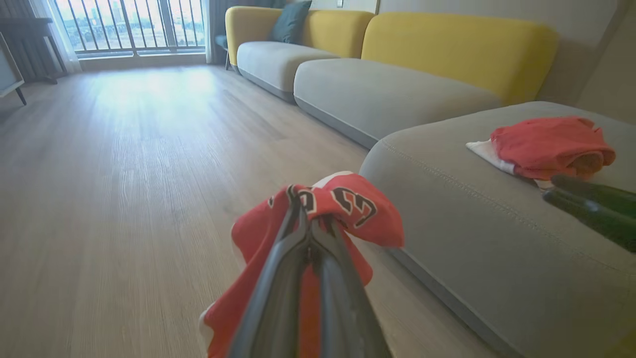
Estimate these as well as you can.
Looking at the point at 238,132 and the point at 480,89, the camera sits closer to the point at 480,89.
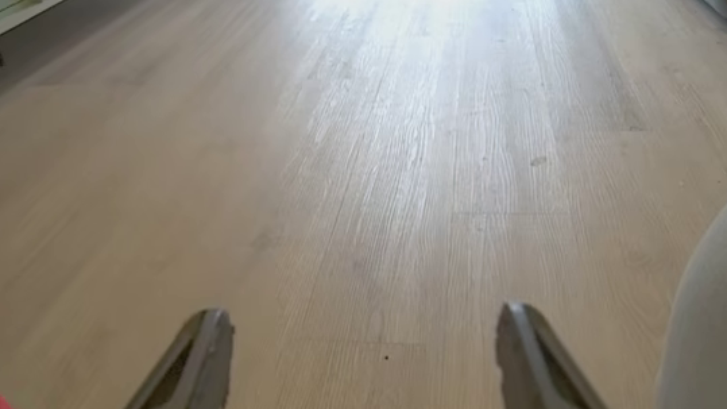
Looking at the point at 2,226 and the point at 116,19, the camera sits closer to the point at 2,226.
